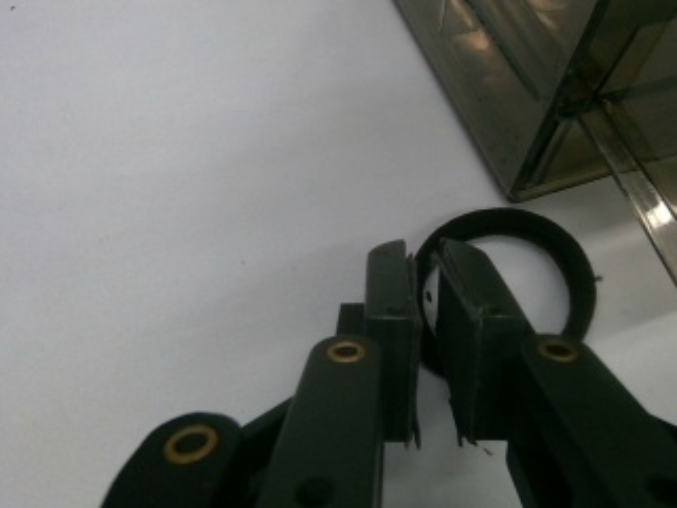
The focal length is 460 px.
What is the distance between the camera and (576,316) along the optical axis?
0.106 meters

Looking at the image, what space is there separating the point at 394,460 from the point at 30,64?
0.558ft

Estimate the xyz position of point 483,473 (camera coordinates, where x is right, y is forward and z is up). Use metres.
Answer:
(0.031, 0.096, -0.047)

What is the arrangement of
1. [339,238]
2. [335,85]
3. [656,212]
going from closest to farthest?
[656,212] < [339,238] < [335,85]

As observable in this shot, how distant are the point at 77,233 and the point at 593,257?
0.457 feet

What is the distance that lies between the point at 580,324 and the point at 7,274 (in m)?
0.145

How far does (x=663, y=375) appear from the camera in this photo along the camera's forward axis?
103mm

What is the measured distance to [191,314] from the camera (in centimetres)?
11.7

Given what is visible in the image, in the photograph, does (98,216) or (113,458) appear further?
(98,216)

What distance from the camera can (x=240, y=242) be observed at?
0.412ft

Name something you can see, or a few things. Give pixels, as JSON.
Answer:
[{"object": "black ring", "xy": [563, 267]}]

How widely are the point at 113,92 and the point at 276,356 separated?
0.345ft

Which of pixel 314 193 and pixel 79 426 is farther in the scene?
pixel 314 193

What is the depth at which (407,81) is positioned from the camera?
150mm

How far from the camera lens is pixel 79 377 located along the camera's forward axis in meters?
0.111

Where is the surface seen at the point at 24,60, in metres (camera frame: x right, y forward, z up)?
(-0.105, 0.162, 0.065)

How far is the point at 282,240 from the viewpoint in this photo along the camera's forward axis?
4.92 inches

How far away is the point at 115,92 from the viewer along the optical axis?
15.4 cm
